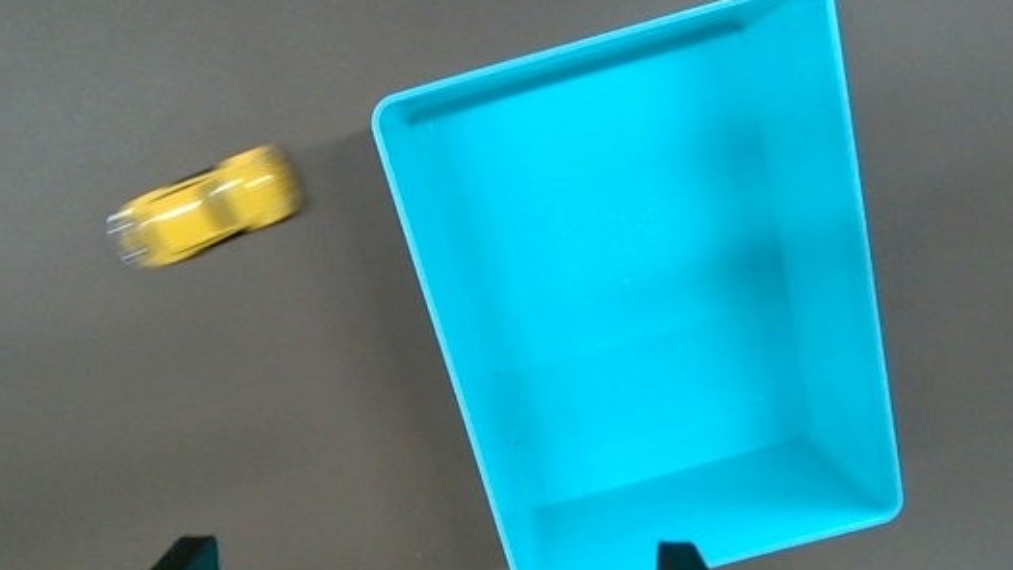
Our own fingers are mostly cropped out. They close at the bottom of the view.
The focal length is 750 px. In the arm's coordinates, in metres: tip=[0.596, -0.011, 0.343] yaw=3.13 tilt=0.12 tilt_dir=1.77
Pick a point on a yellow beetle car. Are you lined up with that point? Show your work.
Yellow beetle car: at (247, 193)
Going straight down, the gripper lands at: (459, 265)
Gap right in the image ~ -0.130 m
Gap up in the image ~ 0.049 m
Image right, in the arm's axes = (cos(yaw), sin(yaw)) = (cos(3.13), sin(3.13)) = (-1.000, 0.012)
Image up, in the arm's axes = (-sin(yaw), cos(yaw)) = (-0.012, -1.000)
Move = gap right * image right + gap up * image up = -0.130 * (-1.000, 0.012) + 0.049 * (-0.012, -1.000) = (0.129, -0.051) m
Target = tip + move = (0.596, -0.011) + (0.129, -0.051) = (0.725, -0.062) m
Distance to move = sqrt(0.129**2 + (-0.051)**2) = 0.139 m
Lined up (within 0.02 m)? 0.139 >= 0.02, so no
